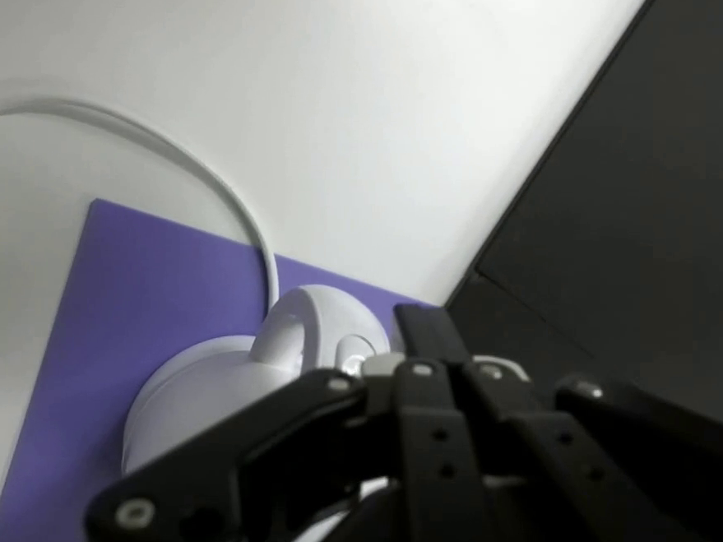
### If you measured from the camera, how much farther would the spot at pixel (179,98) be than the spot at pixel (162,506)?
25.6 cm

### Between the spot at pixel (121,71) and the spot at pixel (384,208), which is at greater depth?
The spot at pixel (384,208)

### What's the camera's distance to the spot at pixel (466,261)?
41.0 cm

### What is the direct line distance between the spot at pixel (196,75) and the spot at pixel (162,506)?
30.3 cm

### From the camera's point of view, is the spot at pixel (196,75) or the spot at pixel (558,277) farther away?
The spot at pixel (558,277)

